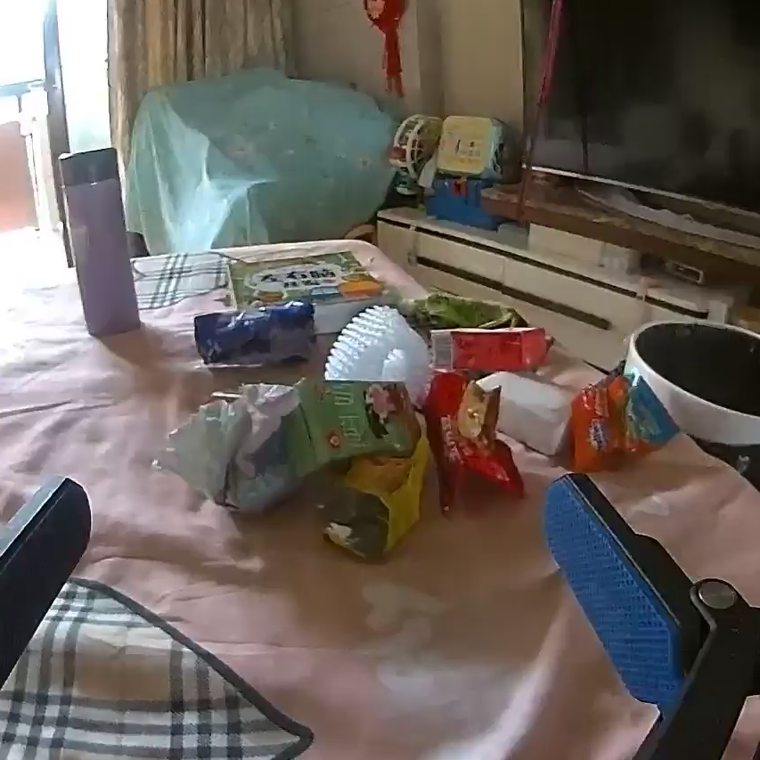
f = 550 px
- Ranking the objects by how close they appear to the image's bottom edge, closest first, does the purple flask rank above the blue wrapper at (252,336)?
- No
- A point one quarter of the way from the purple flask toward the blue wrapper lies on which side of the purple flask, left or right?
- Right
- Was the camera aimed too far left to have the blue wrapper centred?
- No
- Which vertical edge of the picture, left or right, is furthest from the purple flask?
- Right
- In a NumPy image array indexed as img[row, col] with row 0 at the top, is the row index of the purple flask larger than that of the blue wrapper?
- No
